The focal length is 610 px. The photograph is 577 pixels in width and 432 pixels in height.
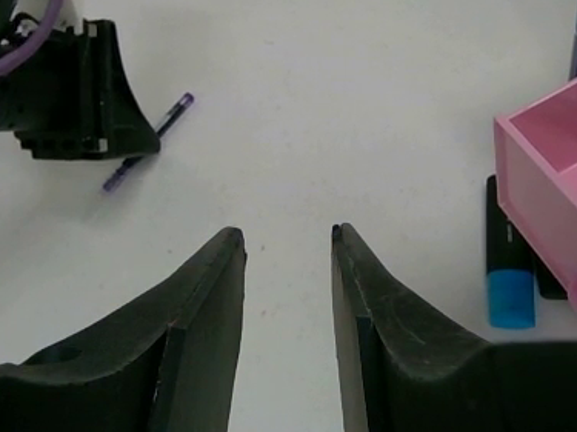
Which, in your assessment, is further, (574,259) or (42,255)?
(42,255)

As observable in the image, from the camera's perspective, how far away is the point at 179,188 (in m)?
0.489

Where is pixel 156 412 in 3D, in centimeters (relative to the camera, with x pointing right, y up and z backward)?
(-1.4, -2.1, -6.8)

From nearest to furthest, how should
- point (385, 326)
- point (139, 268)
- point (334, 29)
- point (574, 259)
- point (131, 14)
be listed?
point (385, 326)
point (574, 259)
point (139, 268)
point (334, 29)
point (131, 14)

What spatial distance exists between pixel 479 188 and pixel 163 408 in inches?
14.90

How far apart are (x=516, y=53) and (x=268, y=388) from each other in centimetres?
31.4

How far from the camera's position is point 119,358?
7.5cm

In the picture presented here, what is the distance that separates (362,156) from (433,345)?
0.386m

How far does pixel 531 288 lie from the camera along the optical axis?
1.179 ft

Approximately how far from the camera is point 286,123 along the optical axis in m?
0.493

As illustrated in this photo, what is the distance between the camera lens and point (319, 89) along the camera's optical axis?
502mm

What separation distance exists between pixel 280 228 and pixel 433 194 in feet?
0.365

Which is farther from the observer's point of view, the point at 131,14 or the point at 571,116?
the point at 131,14

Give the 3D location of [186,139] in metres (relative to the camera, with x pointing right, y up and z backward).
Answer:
(-0.085, 0.065, -0.513)

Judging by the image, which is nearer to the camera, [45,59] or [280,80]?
[45,59]

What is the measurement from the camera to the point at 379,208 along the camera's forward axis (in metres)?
0.430

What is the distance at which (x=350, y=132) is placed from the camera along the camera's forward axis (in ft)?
1.546

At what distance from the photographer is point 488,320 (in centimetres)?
37.0

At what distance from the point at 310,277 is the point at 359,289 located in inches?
12.57

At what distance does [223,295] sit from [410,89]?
0.396 m

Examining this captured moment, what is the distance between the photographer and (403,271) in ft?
1.320

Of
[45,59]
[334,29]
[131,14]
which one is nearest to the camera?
[45,59]

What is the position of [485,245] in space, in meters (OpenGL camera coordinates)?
(0.129, -0.019, -0.396)
